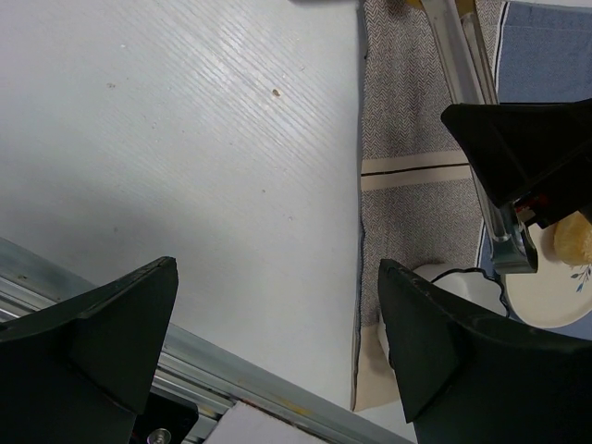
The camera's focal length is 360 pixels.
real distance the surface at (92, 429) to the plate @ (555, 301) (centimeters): 52.3
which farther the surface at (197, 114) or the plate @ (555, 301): plate @ (555, 301)
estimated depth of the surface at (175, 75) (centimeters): 26.5
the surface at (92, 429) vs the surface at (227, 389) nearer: surface at (92, 429)
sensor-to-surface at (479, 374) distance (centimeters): 7.0
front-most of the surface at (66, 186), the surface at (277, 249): surface at (66, 186)
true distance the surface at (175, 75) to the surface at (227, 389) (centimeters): 28.1
